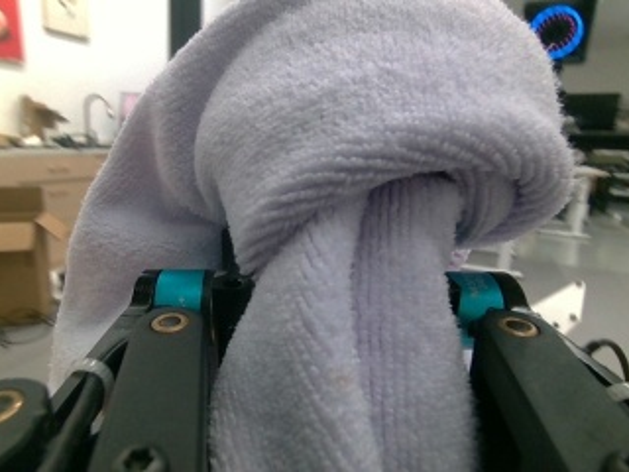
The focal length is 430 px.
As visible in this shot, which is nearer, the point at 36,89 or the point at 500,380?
the point at 500,380

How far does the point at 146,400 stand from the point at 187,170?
1.98 inches

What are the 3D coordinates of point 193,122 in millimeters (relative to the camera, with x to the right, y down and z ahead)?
(-25, -24, 87)

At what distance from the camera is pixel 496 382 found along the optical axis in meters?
0.069

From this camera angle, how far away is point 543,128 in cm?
7.4

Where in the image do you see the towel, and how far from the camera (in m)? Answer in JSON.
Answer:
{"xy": [368, 197], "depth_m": 0.075}

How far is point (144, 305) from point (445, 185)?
0.062 metres

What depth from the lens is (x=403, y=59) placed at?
73 mm

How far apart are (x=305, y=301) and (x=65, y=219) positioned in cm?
307.1

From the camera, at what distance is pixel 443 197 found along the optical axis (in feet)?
0.256

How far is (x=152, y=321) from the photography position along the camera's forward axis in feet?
0.244

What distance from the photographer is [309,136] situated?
0.070 m

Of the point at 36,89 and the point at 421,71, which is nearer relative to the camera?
the point at 421,71

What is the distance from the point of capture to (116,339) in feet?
0.243

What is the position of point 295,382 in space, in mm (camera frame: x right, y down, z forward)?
(-3, 22, 64)

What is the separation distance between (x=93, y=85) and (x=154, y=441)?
4026 millimetres

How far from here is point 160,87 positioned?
0.290ft

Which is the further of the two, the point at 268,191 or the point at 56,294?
the point at 56,294
